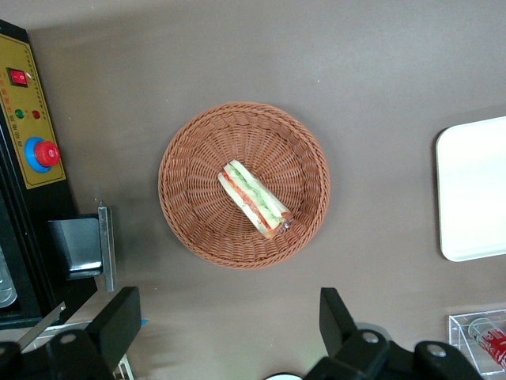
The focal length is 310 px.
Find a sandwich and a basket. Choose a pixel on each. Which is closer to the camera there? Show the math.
Sandwich: at (254, 198), depth: about 49.1 cm
Basket: at (190, 205), depth: about 57.5 cm
Depths: 49.1 < 57.5
Closer to the camera: sandwich
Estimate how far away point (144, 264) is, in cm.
62.4
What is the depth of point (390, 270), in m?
0.616
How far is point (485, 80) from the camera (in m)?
0.520
